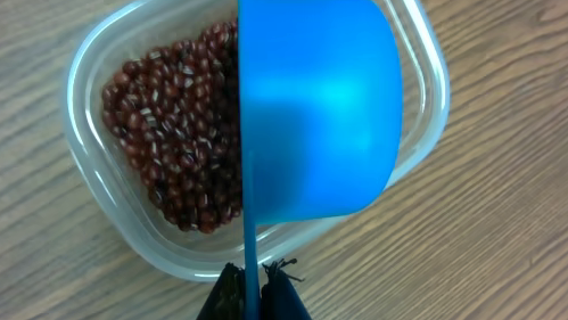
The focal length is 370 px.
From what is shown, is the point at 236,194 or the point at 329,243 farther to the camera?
the point at 329,243

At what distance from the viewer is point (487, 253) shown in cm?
28.1

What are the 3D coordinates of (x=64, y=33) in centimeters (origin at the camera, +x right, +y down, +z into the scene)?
(-11.5, -6.6, 18.5)

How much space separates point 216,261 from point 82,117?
0.242 ft

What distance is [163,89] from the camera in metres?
0.159

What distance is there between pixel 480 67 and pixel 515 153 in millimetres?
71

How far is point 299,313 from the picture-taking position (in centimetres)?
6.8

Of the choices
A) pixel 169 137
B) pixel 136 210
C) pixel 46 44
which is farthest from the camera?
pixel 46 44

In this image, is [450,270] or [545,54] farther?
[545,54]

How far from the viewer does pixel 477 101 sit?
0.900ft

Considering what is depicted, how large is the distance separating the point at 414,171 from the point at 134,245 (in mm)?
192

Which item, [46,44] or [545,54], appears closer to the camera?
[46,44]

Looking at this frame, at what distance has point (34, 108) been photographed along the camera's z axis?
0.181 m

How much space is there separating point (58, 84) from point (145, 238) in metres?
0.108

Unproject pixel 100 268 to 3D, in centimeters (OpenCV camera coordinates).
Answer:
(-9.9, 5.8, 19.4)

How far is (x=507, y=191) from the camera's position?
28.6cm

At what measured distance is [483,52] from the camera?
27.5cm

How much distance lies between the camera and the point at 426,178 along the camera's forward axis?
262 millimetres

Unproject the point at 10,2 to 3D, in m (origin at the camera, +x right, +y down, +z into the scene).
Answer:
(-0.139, -0.080, 0.176)

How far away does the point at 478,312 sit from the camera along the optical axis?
28.0 cm

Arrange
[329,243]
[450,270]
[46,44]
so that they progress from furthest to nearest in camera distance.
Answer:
[450,270]
[329,243]
[46,44]

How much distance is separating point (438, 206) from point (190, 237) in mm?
178

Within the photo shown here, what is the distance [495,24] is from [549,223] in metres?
0.161
